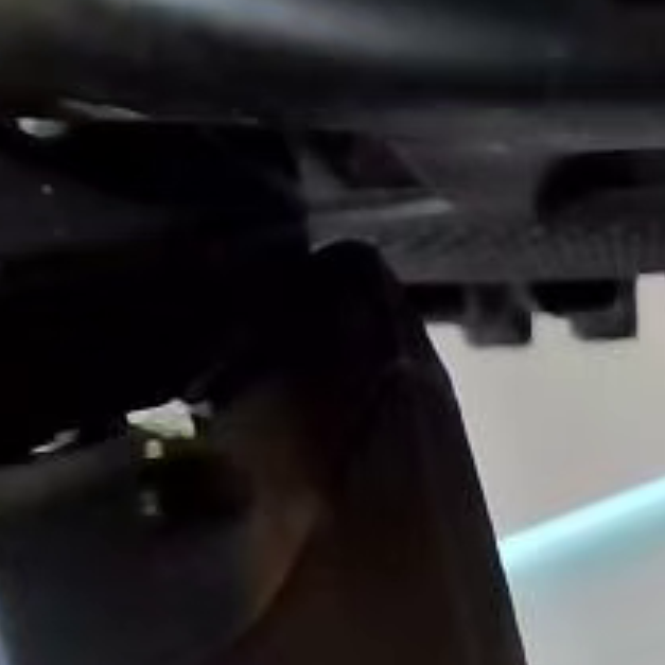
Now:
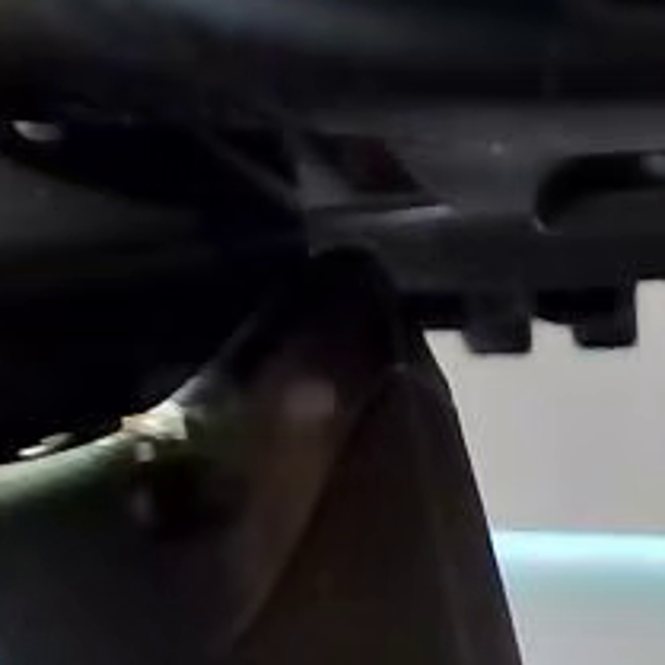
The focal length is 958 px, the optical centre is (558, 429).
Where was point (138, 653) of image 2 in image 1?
on the gripper
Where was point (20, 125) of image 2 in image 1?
on the gripper
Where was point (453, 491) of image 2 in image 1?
on the gripper
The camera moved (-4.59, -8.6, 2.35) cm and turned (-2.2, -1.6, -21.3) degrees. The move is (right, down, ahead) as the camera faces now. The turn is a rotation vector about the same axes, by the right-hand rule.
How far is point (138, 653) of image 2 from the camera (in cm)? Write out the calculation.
Match in image 1: it moves with the camera, so can't triangulate
Depth: about 5.2 cm
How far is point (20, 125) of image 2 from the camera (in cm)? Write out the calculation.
Match in image 1: it moves with the camera, so can't triangulate
Depth: about 6.4 cm
